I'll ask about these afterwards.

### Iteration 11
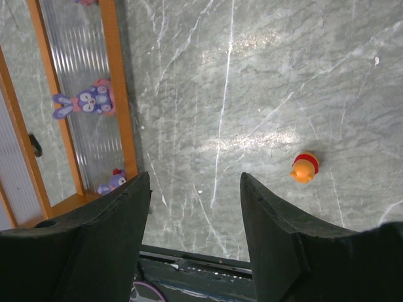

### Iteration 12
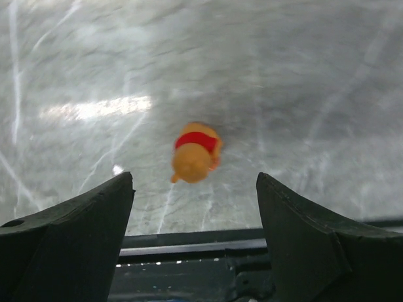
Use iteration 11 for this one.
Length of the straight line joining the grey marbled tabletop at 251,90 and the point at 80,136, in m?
0.363 meters.

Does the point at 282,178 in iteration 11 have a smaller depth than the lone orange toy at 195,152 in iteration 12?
No.

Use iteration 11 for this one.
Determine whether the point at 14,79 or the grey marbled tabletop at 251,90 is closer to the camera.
The grey marbled tabletop at 251,90.

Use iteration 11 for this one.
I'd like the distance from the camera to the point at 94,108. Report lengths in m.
0.414 meters.

